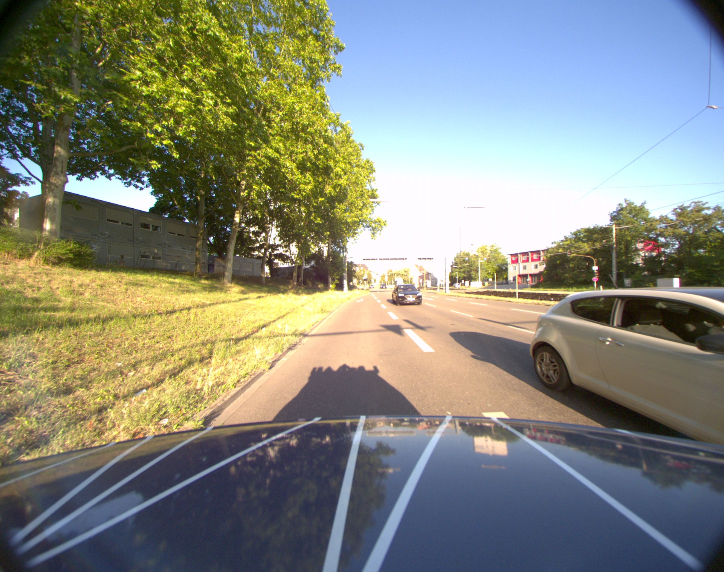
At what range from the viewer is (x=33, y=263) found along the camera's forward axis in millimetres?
8781

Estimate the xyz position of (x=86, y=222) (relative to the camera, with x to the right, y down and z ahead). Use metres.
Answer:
(-22.39, -5.36, 20.58)

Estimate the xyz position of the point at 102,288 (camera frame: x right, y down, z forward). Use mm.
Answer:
(-9638, -29, 9381)

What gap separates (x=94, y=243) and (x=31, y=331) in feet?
75.4

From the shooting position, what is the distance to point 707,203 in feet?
107

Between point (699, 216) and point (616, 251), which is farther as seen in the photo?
point (616, 251)

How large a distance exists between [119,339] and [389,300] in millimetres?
21695

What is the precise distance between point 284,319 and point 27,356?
837 centimetres

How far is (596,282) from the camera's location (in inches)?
1781

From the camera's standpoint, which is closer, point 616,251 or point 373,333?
point 373,333

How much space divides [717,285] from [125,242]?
62.8 metres

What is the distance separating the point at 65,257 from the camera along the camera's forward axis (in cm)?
947

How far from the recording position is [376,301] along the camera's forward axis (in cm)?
2500

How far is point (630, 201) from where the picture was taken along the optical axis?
41032 millimetres

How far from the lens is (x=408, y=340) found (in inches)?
308

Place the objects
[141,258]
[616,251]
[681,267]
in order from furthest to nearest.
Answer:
1. [616,251]
2. [681,267]
3. [141,258]

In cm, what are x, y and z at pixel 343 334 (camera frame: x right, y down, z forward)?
(-72, 162, 902)

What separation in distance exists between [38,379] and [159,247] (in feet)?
90.6

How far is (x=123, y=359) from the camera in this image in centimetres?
490

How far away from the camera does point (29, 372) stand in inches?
153

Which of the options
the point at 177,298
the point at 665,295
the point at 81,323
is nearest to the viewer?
the point at 81,323

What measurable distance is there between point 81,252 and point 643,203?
63583 mm
